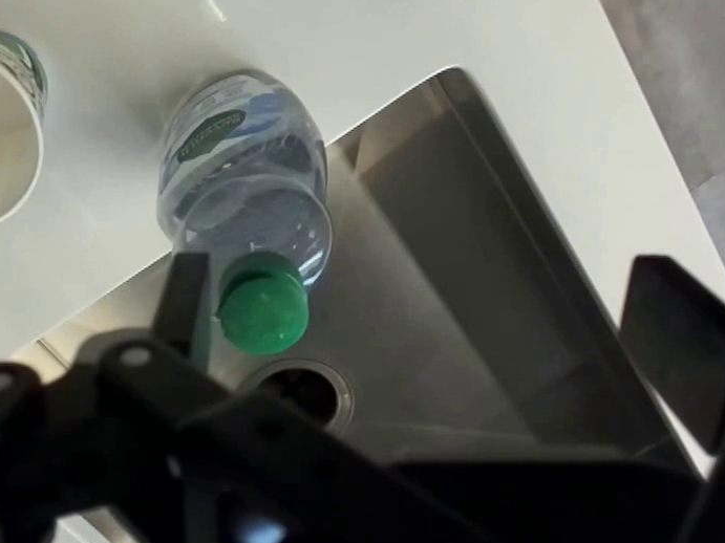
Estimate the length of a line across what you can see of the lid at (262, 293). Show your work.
Physical size ≈ 3.4 cm
Opposite edges: (262, 253), (262, 354)
Apparent size = 354 - 253 = 101 px
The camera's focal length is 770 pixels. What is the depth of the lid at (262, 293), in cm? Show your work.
Depth = focal length · physical size / apparent size = 770 · 3.4 / 101 = 25.9 cm
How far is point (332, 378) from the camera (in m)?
0.765
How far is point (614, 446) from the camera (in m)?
0.822
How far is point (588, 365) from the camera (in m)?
0.779
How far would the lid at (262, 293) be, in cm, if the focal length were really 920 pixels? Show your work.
Depth = focal length · physical size / apparent size = 920 · 3.4 / 101 = 31.0 cm
